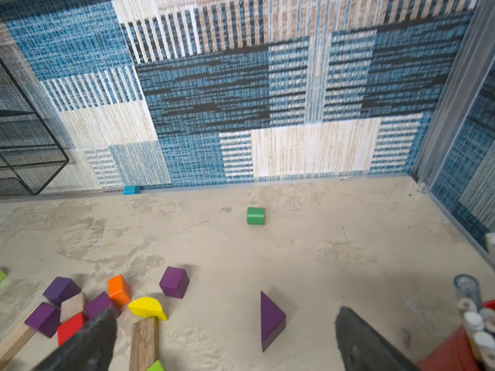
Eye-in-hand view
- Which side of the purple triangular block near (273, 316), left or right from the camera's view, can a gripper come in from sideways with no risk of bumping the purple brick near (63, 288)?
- right
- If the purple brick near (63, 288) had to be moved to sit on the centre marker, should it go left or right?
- right
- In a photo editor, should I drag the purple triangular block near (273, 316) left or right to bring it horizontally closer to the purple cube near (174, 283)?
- left
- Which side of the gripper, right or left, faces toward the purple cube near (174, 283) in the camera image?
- left
